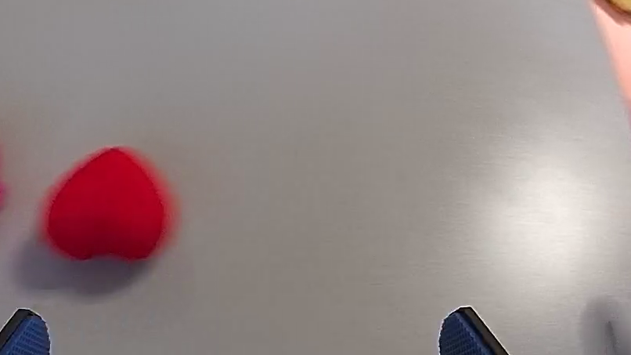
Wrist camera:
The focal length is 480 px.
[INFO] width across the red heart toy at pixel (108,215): 4.6 cm
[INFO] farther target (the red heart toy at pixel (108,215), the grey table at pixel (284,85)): The grey table
